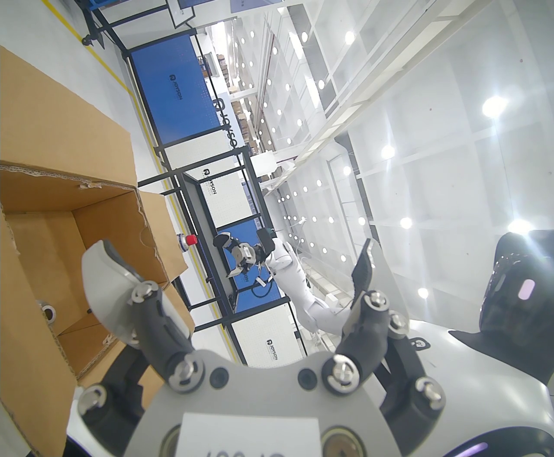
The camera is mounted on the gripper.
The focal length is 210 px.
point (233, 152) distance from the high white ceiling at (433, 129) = 13 ft.
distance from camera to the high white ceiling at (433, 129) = 11 ft.
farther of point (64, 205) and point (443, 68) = Point (443, 68).
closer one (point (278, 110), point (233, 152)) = Point (233, 152).
